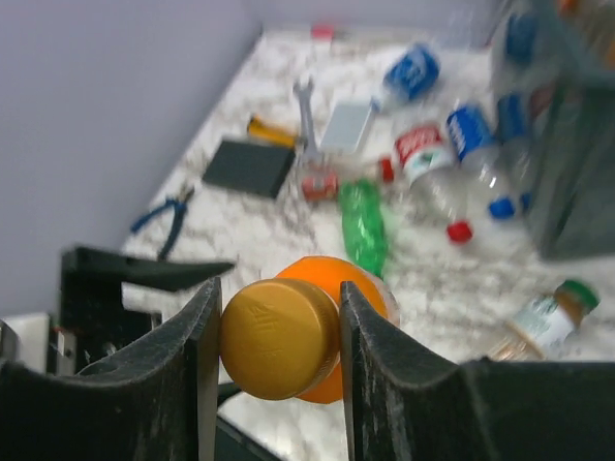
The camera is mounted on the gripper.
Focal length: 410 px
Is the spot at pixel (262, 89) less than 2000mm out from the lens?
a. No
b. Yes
b.
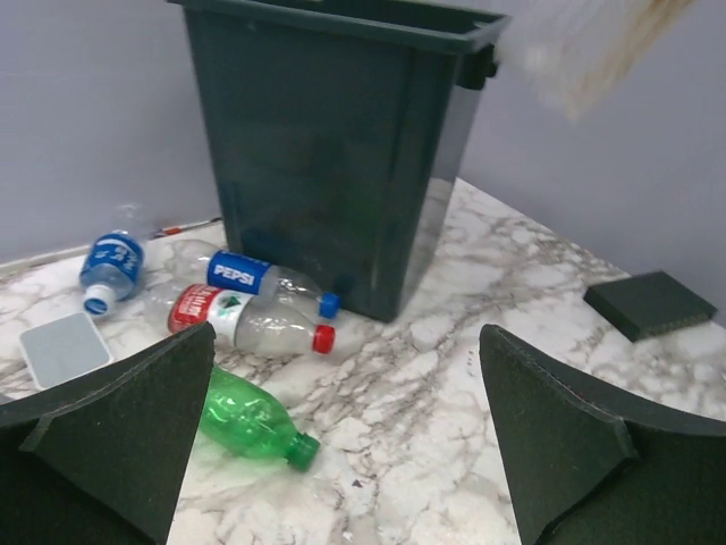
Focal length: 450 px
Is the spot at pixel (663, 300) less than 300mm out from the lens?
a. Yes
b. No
b.
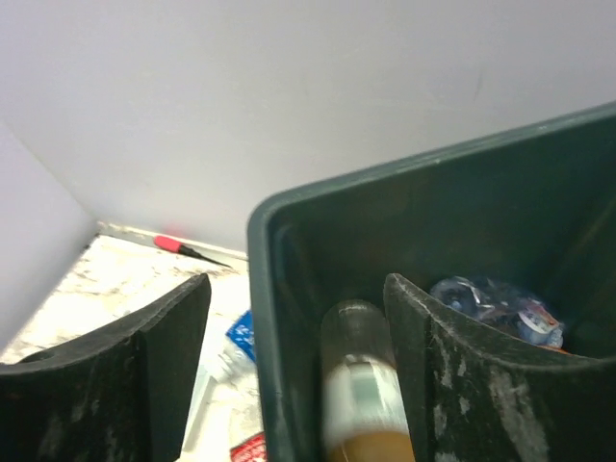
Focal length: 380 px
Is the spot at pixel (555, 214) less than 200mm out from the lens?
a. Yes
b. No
b.
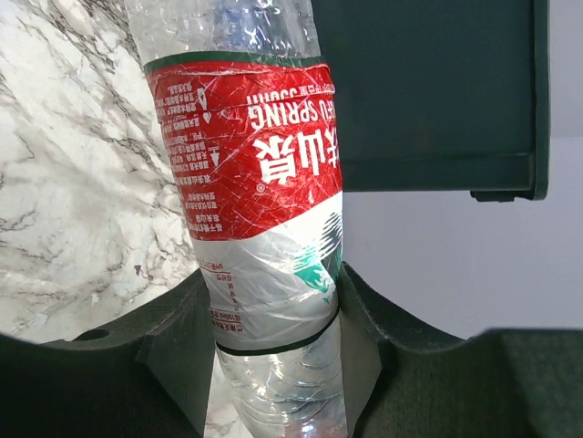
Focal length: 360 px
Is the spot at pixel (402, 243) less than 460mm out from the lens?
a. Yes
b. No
b.
